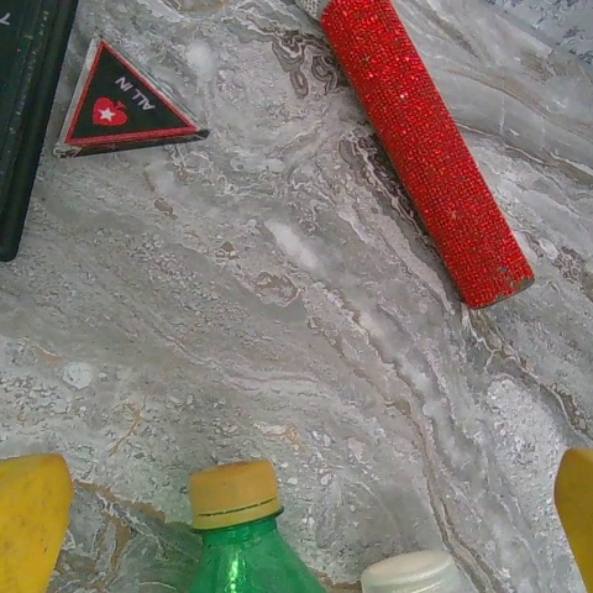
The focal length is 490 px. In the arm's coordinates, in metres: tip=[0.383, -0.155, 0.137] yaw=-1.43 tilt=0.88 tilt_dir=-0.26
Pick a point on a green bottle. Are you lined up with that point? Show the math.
Green bottle: pixel (236, 505)
Where the gripper would land, going straight down: (209, 476)
Gap right in the image ≈ 0.009 m
Gap up in the image ≈ -0.008 m
Image right, in the arm's axes = (cos(yaw), sin(yaw)) = (cos(-1.43), sin(-1.43)) = (0.140, -0.990)
Image up, in the arm's axes = (-sin(yaw), cos(yaw)) = (0.990, 0.140)
Move = gap right × image right + gap up × image up = 0.009 × (0.140, -0.990) + (-0.008) × (0.990, 0.140) = (-0.007, -0.010) m
Target = tip + move = (0.383, -0.155) + (-0.007, -0.010) = (0.376, -0.165) m
Length of the move = √((-0.007)² + (-0.010)²) = 0.012 m
Lined up (within 0.02 m)? 0.012 < 0.02, so yes
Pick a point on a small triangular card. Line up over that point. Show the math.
Small triangular card: pixel (120, 111)
Where the gripper would land, going straight down: (209, 476)
Gap right in the image ≈ -0.045 m
Gap up in the image ≈ 0.156 m
Image right, in the arm's axes = (cos(yaw), sin(yaw)) = (cos(-1.43), sin(-1.43)) = (0.140, -0.990)
Image up, in the arm's axes = (-sin(yaw), cos(yaw)) = (0.990, 0.140)
Move = gap right × image right + gap up × image up = -0.045 × (0.140, -0.990) + 0.156 × (0.990, 0.140) = (0.148, 0.066) m
Target = tip + move = (0.383, -0.155) + (0.148, 0.066) = (0.531, -0.089) m
Length of the move = √(0.148² + 0.066²) = 0.162 m
Lined up before the move (within 0.02 m)? 0.162 ≥ 0.02, so no
